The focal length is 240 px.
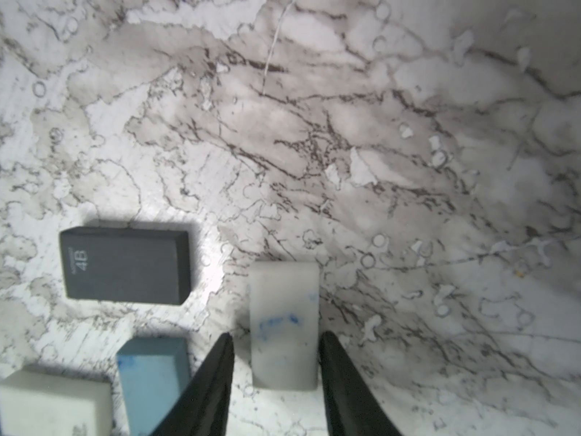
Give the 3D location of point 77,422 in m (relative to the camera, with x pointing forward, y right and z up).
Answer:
(0.100, -0.090, -0.081)

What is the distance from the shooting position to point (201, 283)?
98mm

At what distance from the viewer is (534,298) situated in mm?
95

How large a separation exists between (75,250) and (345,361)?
10.1cm

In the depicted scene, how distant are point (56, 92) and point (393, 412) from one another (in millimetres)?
178

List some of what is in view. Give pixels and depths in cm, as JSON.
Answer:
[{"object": "black eraser", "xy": [125, 265], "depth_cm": 8.7}, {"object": "blue eraser", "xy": [152, 373], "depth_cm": 9.5}, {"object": "bench", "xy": [391, 113], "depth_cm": 8.5}, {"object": "cream eraser", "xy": [51, 404], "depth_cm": 9.9}, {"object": "white eraser", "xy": [283, 294], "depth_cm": 8.6}]

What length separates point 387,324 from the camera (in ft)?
0.33

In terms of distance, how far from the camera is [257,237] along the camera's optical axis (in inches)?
3.69

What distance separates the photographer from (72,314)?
0.336 feet

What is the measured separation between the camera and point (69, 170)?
0.09m

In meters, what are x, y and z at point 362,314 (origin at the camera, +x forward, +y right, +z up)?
(0.098, 0.028, -0.035)

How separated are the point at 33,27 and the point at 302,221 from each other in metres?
0.12

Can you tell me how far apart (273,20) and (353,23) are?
0.03 m

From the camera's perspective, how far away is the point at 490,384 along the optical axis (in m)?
0.10

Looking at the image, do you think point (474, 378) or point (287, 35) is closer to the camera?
point (287, 35)

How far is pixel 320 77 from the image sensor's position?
0.273 ft
